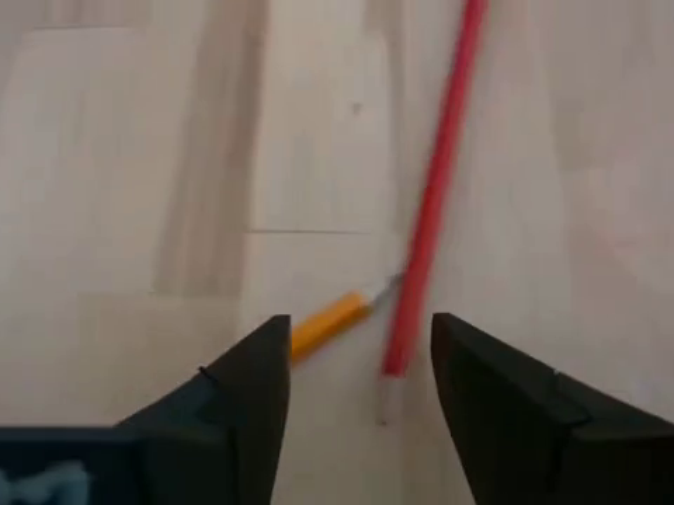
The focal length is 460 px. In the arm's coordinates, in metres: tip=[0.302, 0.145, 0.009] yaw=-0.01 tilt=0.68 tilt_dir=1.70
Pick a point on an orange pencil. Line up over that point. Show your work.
Orange pencil: pixel (350, 309)
Where the gripper would land: (362, 342)
Error right in the image ≈ -0.003 m
Error up in the image ≈ 0.009 m
Image right, in the arm's axes = (cos(yaw), sin(yaw)) = (cos(-0.01), sin(-0.01)) = (1.000, -0.010)
Image up, in the arm's axes = (-sin(yaw), cos(yaw)) = (0.010, 1.000)
Move = error right × image right + error up × image up = -0.003 × (1.000, -0.010) + 0.009 × (0.010, 1.000) = (-0.003, 0.009) m
Goal = tip + move = (0.302, 0.145) + (-0.003, 0.009) = (0.299, 0.154) m
Distance to move = √((-0.003)² + 0.009²) = 0.009 m
Lined up before moving (within 0.02 m)? 0.009 < 0.02, so yes
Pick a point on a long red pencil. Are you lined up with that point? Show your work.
Long red pencil: pixel (409, 306)
Where the gripper would land: (362, 342)
Error right in the image ≈ 0.014 m
Error up in the image ≈ 0.010 m
Image right, in the arm's axes = (cos(yaw), sin(yaw)) = (cos(-0.01), sin(-0.01)) = (1.000, -0.010)
Image up, in the arm's axes = (-sin(yaw), cos(yaw)) = (0.010, 1.000)
Move = error right × image right + error up × image up = 0.014 × (1.000, -0.010) + 0.010 × (0.010, 1.000) = (0.014, 0.010) m
Goal = tip + move = (0.302, 0.145) + (0.014, 0.010) = (0.316, 0.155) m
Distance to move = √(0.014² + 0.010²) = 0.017 m
Lined up (within 0.02 m)? 0.017 < 0.02, so yes
